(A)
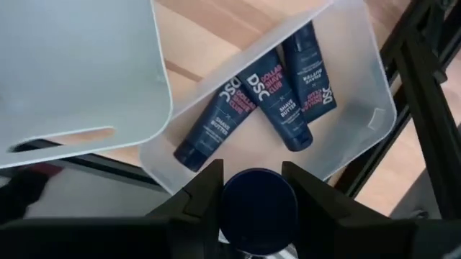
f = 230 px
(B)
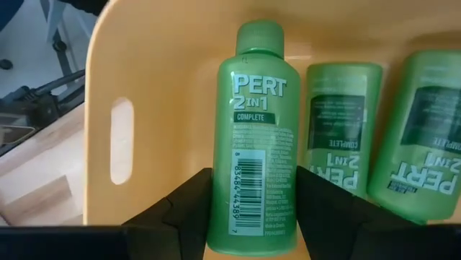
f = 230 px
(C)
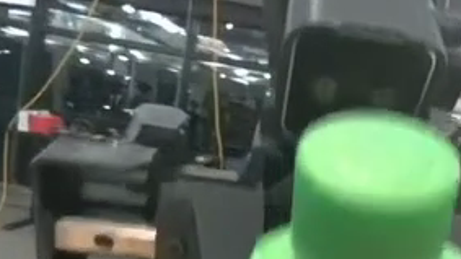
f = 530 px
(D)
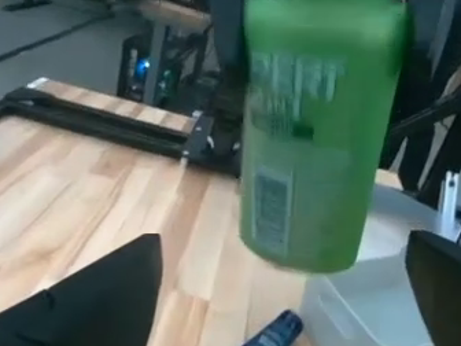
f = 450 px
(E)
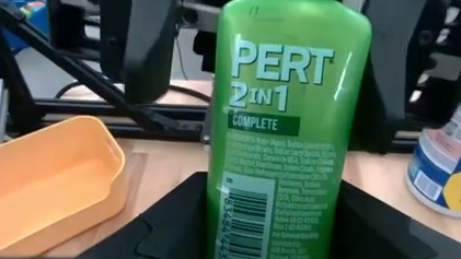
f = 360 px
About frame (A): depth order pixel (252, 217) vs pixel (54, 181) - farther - pixel (54, 181)
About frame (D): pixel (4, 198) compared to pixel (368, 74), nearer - pixel (368, 74)
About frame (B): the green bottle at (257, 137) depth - 3.3 inches
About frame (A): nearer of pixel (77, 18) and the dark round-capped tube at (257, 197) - the dark round-capped tube at (257, 197)
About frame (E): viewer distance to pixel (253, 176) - 3.3 inches
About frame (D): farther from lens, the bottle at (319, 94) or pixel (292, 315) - pixel (292, 315)
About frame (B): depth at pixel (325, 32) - 4.8 inches
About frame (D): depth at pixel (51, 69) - 127.4 inches
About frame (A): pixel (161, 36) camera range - 7.6 inches
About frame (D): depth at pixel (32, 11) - 170.5 inches
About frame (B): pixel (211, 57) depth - 6.0 inches
